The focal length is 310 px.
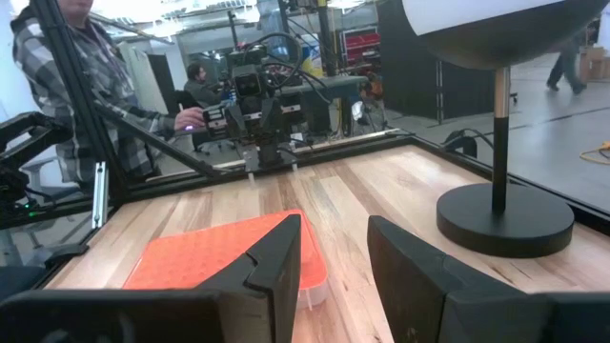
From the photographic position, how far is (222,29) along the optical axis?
4087 mm

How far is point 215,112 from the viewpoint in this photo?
1.855 feet

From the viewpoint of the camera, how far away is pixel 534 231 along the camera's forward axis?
1.127ft

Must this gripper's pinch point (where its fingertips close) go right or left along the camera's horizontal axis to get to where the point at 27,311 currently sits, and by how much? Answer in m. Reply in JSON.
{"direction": "left", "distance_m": 0.042}

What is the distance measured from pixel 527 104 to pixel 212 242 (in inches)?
168.29

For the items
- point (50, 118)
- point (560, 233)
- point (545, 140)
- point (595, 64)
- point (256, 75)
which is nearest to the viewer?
point (560, 233)

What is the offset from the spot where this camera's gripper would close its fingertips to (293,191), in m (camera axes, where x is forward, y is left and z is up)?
(0.512, 0.037, -0.019)

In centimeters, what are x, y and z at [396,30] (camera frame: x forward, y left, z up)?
(378.1, -110.2, 174.7)

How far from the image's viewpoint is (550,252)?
0.342m

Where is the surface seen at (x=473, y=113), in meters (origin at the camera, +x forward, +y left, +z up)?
(3.522, -1.911, 0.680)

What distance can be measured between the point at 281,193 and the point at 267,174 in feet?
0.464

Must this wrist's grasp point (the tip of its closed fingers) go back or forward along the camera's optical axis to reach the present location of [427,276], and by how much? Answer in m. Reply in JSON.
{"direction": "back", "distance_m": 0.044}

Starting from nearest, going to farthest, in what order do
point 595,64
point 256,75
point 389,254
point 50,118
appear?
1. point 389,254
2. point 256,75
3. point 50,118
4. point 595,64

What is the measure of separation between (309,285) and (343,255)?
103 millimetres

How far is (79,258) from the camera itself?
492 millimetres

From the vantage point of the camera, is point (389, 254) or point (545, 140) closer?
point (389, 254)

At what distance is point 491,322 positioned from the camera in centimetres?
4.7

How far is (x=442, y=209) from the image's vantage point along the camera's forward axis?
418 mm

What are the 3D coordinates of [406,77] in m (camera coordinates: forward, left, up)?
(3.828, -1.243, 1.185)

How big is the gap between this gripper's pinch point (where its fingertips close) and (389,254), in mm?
28

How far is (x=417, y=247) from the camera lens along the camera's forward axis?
0.078 m

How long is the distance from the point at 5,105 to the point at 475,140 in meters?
4.419

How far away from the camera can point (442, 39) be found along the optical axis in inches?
12.85

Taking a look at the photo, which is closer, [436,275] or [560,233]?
[436,275]

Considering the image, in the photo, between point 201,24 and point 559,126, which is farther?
point 201,24

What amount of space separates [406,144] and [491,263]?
1.666 ft

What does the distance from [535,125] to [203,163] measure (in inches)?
140.55
